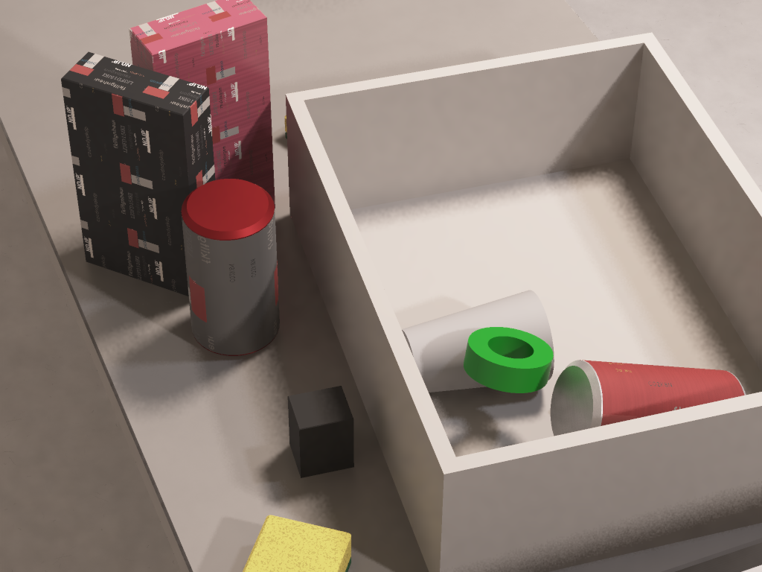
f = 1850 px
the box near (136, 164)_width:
0.4 ft.
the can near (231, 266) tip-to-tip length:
0.4 ft.
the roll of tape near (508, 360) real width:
0.2 ft.
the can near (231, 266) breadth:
0.2 ft.
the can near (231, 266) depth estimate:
4.3 ft.
